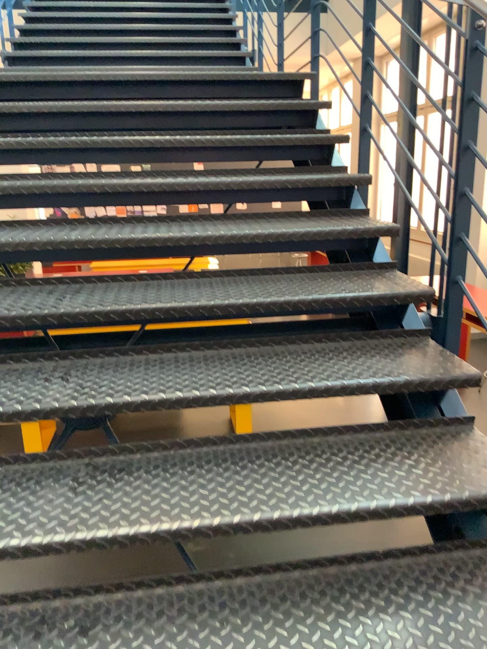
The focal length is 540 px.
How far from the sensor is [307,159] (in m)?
2.56

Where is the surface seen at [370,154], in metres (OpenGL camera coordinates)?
(0.55, 0.70, -2.33)

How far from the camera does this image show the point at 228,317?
5.89 ft

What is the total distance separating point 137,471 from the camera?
1.35 meters

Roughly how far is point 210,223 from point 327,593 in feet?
4.42

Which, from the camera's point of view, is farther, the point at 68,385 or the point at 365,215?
the point at 365,215

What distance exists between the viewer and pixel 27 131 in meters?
2.47

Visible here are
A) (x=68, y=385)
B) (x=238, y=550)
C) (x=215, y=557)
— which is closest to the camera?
(x=68, y=385)

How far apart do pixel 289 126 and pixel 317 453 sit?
6.22 feet

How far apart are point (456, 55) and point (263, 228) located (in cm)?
84

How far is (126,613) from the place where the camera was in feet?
3.72

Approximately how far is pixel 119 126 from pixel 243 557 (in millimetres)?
1997

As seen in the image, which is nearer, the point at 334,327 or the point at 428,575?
the point at 428,575

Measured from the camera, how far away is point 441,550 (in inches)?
50.0

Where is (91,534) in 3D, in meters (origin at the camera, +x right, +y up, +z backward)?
(-0.32, -0.45, -1.13)

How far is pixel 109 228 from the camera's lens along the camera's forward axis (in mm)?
1998

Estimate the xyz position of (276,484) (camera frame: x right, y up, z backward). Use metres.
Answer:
(0.08, -0.40, -1.28)

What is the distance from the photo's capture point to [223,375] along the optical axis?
151 cm

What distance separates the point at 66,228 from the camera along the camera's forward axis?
197 cm

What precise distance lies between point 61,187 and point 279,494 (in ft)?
5.04

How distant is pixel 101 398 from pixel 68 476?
0.21 metres

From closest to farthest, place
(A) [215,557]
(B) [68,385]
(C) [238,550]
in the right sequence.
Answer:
(B) [68,385], (A) [215,557], (C) [238,550]

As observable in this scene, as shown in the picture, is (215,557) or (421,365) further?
(215,557)
